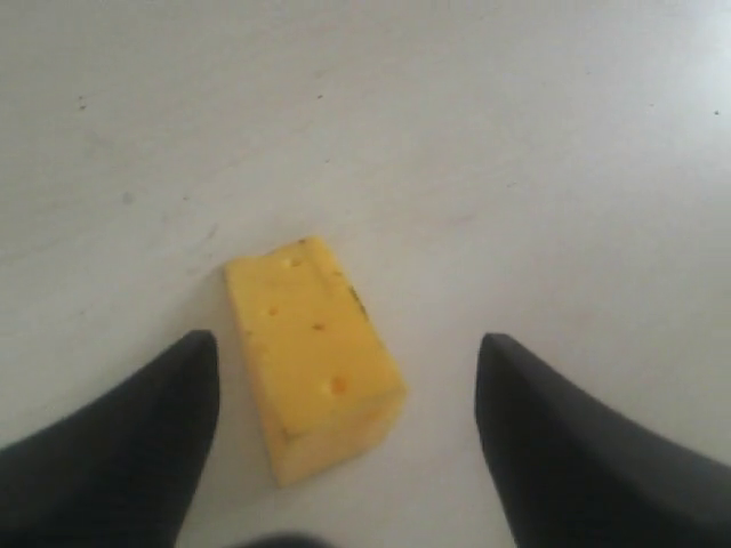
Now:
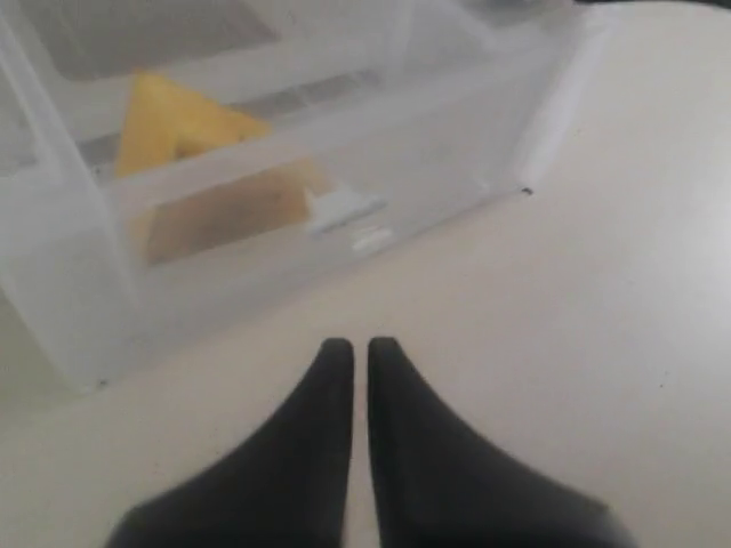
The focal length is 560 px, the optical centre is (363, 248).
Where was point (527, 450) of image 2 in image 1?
[550, 167]
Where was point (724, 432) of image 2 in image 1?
out of view
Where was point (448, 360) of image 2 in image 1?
[450, 42]
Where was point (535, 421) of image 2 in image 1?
[563, 132]
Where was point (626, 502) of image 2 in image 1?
[670, 236]
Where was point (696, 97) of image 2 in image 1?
out of view
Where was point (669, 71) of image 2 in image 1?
out of view
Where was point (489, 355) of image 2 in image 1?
[508, 41]
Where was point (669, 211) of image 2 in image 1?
out of view
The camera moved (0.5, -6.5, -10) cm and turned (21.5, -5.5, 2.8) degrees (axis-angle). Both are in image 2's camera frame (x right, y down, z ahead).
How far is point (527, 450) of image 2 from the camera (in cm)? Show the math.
Same point in image 1: (550, 167)
Lens distortion: small
With the camera's turn undone = (550, 167) rotated by (-21.5, 5.5, -2.8) degrees = (616, 370)
Shift in x = 616 - 527 = 89 px
Pixels from centre = 616 - 363 = 253 px
Depth = (focal length * move right - pixels from centre * move ahead) / shift = (560 * 0.5 - 253 * (-10)) / 89 = (280 - (-2530)) / 89 = 2810 / 89 = 31.6 cm
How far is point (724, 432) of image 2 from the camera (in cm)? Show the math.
Same point in image 1: out of view, so can't triangulate
Depth ≈ 33.6 cm
